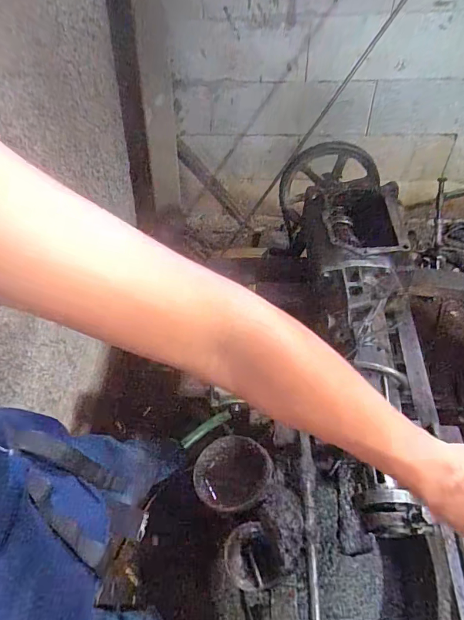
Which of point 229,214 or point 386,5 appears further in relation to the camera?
point 229,214

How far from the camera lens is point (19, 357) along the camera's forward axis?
3.208ft

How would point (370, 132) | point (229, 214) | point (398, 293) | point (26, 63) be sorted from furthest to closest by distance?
point (229, 214), point (370, 132), point (26, 63), point (398, 293)

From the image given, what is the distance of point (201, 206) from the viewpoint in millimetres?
1849

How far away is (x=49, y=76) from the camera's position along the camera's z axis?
40.93 inches

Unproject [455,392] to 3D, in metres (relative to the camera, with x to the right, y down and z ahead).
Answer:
(0.873, 0.322, 1.603)

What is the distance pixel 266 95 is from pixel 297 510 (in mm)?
1359

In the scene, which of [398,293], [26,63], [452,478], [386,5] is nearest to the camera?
[452,478]

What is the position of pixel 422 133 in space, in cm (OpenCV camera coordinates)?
(71.0, -66.0, 153.5)

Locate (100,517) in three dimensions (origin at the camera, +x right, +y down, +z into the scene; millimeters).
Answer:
(-151, 240, 474)

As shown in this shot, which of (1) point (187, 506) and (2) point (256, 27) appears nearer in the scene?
(1) point (187, 506)

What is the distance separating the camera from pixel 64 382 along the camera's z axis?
1186 millimetres

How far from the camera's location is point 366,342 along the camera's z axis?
2.152ft

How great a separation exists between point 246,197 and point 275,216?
0.147 meters

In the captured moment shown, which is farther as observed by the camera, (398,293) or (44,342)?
(44,342)

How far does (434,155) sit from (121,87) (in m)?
1.175

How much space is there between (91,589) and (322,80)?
1.506 m

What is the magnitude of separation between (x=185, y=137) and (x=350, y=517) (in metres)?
1.432

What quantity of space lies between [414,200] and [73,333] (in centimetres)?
144.2

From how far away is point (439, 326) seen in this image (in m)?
1.617

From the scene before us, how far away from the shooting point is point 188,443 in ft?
2.513

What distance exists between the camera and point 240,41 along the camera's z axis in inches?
50.77

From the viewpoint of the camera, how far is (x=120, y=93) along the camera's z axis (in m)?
1.218
